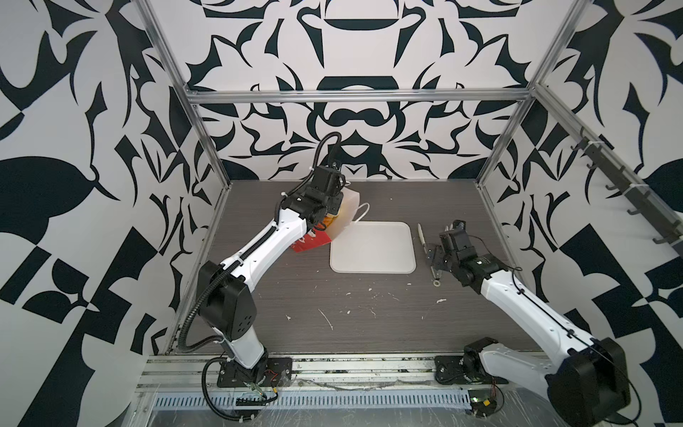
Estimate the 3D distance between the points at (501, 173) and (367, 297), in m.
0.775
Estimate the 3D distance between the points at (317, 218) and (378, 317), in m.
0.442
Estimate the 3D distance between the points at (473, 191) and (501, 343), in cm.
73.0
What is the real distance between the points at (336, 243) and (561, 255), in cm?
71.0
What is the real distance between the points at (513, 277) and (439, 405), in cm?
41.9
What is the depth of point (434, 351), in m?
0.788
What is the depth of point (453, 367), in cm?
75.4
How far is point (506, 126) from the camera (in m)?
1.055
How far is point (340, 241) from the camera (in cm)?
101.1
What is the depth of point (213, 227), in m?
1.132
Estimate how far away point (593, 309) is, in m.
0.715
